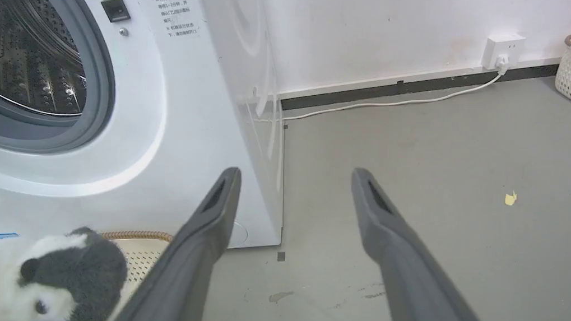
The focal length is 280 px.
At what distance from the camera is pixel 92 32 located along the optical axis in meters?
0.293

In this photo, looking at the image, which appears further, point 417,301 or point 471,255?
point 471,255

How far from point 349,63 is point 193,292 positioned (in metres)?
0.877

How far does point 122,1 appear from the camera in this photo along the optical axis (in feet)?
0.891

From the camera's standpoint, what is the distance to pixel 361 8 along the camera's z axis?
74.1 centimetres

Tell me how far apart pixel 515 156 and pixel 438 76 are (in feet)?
1.095

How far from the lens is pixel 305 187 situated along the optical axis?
0.700 meters

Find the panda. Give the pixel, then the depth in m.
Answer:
(16, 297), 0.251 m

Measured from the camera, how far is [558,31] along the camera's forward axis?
30.61 inches

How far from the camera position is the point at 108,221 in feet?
1.642

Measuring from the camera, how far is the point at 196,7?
0.258m

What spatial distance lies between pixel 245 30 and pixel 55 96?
376 mm

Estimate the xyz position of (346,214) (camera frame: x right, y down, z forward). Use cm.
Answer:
(13.6, 12.2, 62.4)

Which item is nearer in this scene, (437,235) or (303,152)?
(437,235)

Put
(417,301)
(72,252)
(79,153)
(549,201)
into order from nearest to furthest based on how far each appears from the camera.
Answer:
(417,301) < (72,252) < (79,153) < (549,201)

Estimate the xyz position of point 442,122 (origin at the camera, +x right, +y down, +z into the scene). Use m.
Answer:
(0.456, -0.111, 0.787)

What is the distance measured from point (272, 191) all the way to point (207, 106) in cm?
24.6

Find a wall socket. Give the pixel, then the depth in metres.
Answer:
(503,47), 0.782 metres

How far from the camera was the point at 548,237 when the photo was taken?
508mm
